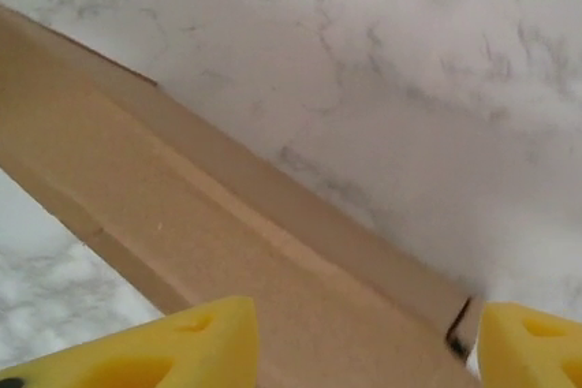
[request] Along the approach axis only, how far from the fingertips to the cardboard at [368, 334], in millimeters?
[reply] 59 mm.
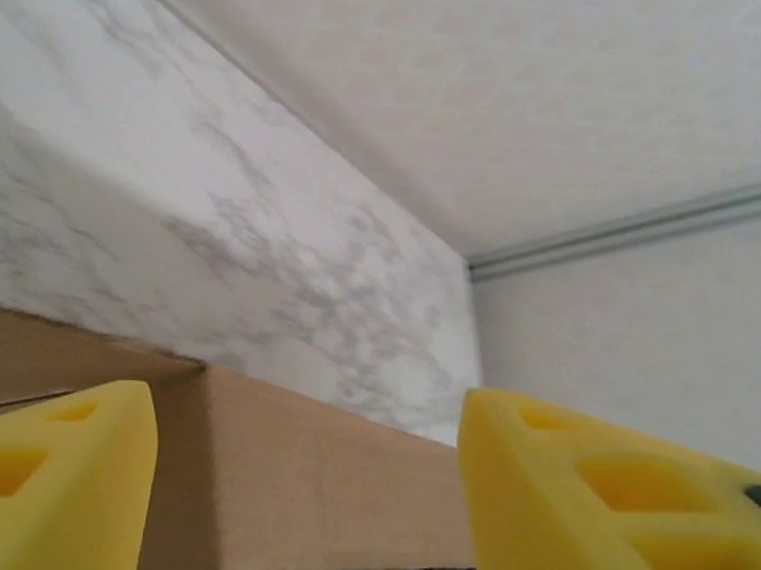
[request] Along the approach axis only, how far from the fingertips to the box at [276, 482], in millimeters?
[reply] 39 mm.
